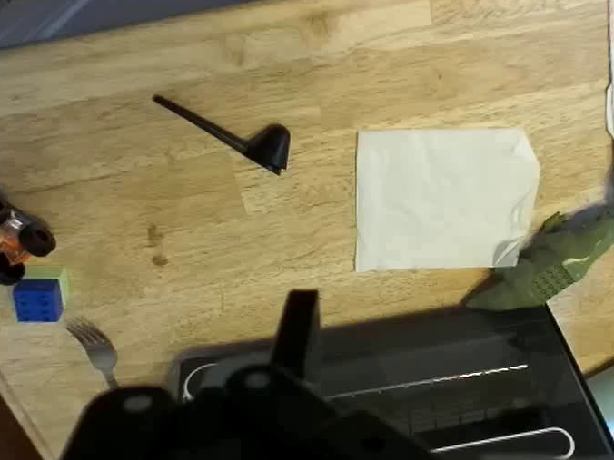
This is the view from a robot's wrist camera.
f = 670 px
Distance, the wooden table located at (225,237) to the big black measuring cup located at (265,148)?
[a] 72 millimeters [b] 106 millimeters
-> b
distance camera the paper square located at (445,197)
[a] 590 millimeters [b] 117 millimeters [c] 344 millimeters [d] 201 millimeters
-> a
How much deeper does the spot at (116,348) sit in the image than the big black measuring cup located at (265,148)?
[a] 59 millimeters [b] 128 millimeters [c] 276 millimeters [d] 27 millimeters
-> b
